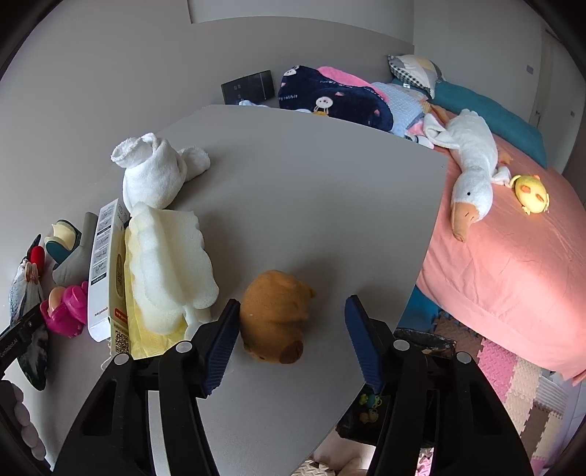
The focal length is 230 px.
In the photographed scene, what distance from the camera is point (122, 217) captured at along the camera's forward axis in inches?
6.74

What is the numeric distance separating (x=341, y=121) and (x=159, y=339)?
1.069 feet

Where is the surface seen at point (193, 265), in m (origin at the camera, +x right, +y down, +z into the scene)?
(-0.055, 0.011, 0.116)

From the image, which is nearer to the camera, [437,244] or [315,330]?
[315,330]

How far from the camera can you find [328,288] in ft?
0.44

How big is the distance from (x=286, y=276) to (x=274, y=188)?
11.1cm

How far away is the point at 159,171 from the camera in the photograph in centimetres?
14.5

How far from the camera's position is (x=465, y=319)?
69.0cm

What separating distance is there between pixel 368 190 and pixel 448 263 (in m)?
0.62

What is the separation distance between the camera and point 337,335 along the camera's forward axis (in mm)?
116

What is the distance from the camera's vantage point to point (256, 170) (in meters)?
0.22

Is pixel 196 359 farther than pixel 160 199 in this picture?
No

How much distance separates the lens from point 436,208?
6.65 inches

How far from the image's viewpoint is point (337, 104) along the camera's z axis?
0.42 metres

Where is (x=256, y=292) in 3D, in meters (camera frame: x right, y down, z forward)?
(-0.017, 0.021, 0.102)

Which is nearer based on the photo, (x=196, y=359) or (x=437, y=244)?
(x=196, y=359)

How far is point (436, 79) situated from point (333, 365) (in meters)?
1.97

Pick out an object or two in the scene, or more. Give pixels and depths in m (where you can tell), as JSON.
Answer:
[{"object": "brown toy", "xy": [275, 315], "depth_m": 0.097}, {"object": "grey worktop", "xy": [311, 190], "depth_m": 0.190}, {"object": "bed", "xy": [513, 264]}, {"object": "white goose toy", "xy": [471, 172], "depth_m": 0.506}, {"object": "teal pillow", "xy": [487, 110]}, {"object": "small yellow toy", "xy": [531, 194]}]
